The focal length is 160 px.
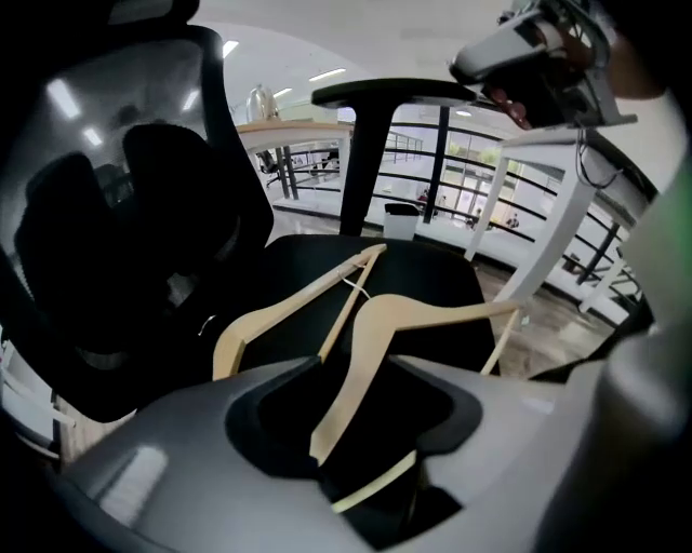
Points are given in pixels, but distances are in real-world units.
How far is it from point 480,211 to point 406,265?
3.682 ft

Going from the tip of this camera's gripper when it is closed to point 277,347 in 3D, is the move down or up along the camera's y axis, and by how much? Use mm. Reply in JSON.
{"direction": "down", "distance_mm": 28}

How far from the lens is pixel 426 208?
3.573 feet

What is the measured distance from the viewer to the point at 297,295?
21.0cm

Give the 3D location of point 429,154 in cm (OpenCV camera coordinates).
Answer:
(49.8, -78.5, 84.9)

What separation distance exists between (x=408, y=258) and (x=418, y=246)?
4.2 centimetres

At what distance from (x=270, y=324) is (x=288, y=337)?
2.9 centimetres

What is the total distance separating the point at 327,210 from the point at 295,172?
56.7 centimetres

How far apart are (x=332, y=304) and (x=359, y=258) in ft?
0.279

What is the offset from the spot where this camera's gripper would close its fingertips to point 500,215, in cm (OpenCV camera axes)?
(103.3, -48.5, 76.6)

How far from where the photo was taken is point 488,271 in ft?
2.997

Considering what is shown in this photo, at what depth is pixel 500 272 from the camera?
2.947ft

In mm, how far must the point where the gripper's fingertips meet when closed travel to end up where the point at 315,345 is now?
80

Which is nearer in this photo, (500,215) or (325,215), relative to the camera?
(500,215)

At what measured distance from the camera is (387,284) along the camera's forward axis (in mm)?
228

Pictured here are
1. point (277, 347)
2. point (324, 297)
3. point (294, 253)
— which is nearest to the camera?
point (277, 347)

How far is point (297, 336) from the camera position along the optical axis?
176mm

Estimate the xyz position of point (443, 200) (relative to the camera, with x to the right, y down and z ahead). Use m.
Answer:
(0.654, -0.546, 1.017)

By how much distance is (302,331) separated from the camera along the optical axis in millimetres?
180

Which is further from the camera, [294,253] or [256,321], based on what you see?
[294,253]

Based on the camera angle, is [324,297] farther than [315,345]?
Yes

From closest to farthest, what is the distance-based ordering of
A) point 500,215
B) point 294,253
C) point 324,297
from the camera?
point 324,297
point 294,253
point 500,215

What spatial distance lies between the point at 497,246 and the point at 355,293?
1.334 metres

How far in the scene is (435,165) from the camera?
0.871 meters

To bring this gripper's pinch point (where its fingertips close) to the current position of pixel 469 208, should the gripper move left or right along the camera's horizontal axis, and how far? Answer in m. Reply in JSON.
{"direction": "right", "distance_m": 0.819}

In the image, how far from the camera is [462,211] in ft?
3.186

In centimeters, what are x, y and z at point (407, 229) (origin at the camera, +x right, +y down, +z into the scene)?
(33.8, -29.0, 95.9)
